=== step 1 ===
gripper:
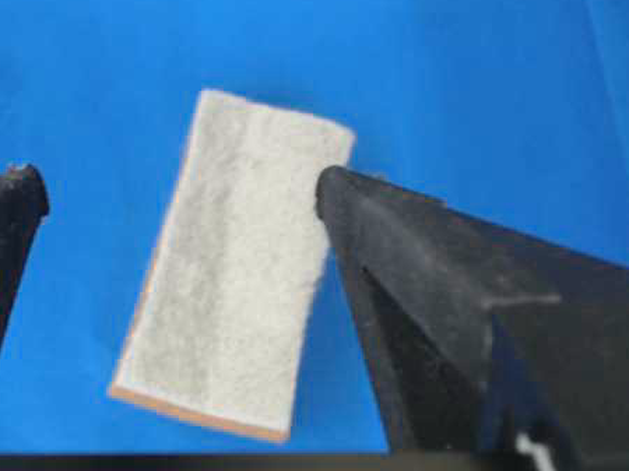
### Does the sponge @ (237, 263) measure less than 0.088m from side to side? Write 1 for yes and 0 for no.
1

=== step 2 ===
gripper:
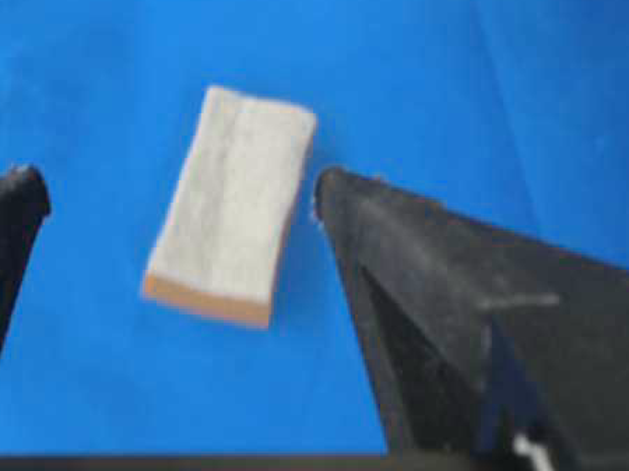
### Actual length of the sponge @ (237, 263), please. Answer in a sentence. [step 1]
The estimate for the length of the sponge @ (237, 263) is 0.11m.

